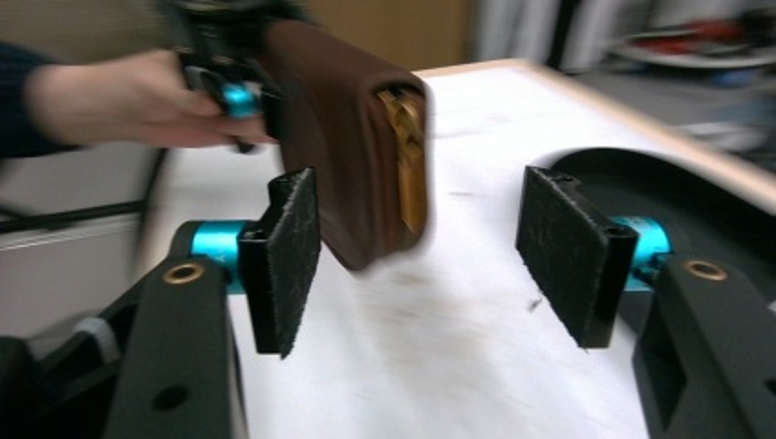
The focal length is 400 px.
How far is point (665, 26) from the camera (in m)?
2.29
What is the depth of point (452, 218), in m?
0.34
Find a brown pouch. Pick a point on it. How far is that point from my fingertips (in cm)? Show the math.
Where the fingertips would meet: pixel (419, 242), depth ≈ 11.2 cm
Brown pouch: pixel (346, 123), depth ≈ 12.0 cm
Ahead = object depth − fingertip depth = 12.0 − 11.2 = 0.8 cm
Right of the fingertips ≈ -2.1 cm
Down from the fingertips ≈ -3.5 cm
Straight-line distance = √(ahead² + right² + down²) = √(0.8² + (-2.1)² + (-3.5)²) = 4.2 cm
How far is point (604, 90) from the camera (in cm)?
216.9
